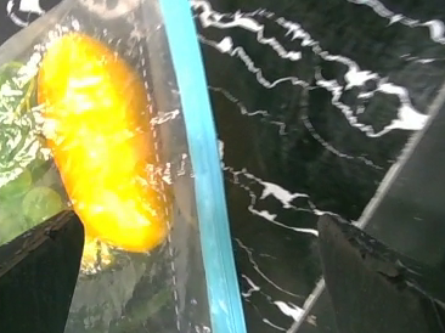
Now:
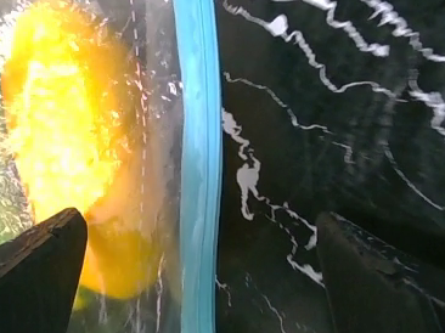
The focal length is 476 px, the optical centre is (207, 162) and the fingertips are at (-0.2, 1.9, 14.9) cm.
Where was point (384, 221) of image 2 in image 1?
[310, 170]
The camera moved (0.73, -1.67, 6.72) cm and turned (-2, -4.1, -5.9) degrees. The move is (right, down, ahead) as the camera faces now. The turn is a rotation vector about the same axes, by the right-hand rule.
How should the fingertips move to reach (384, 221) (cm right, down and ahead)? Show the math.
Same point in image 1: (310, 170)
Lens distortion: small
With the camera's turn undone = (310, 170) rotated by (2, 4.1, 5.9) degrees = (346, 166)
Shift in y = 166 - 221 = -55 px
Pixels from centre = 166 - 162 = 4 px
Depth = (focal length · move down - pixels from centre · move ahead) / shift = (476 · (-1.67) - 4 · 6.72) / (-55) = (-794.92 - 26.88) / (-55) = -821.8 / (-55) = 14.9 cm
Right of the camera = (x - centre x) · depth / focal length = (384 - 207) · 14.9 / 476 = 5.5 cm
Down from the camera = (y - centre y) · depth / focal length = (221 - 162) · 14.9 / 476 = 1.8 cm
Offset = (right, down, depth) - fingertips = (5.5, 1.8, 14.9) - (-0.2, 1.9, 14.9) = (5.7, -0.1, 0.0) cm
Between the fingers? no
